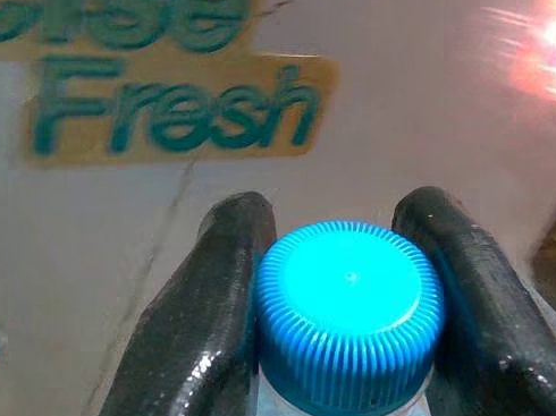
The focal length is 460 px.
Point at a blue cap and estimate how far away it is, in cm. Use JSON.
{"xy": [352, 302], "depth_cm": 6.9}
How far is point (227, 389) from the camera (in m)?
0.058
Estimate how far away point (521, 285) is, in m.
0.067
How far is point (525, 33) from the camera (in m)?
0.238
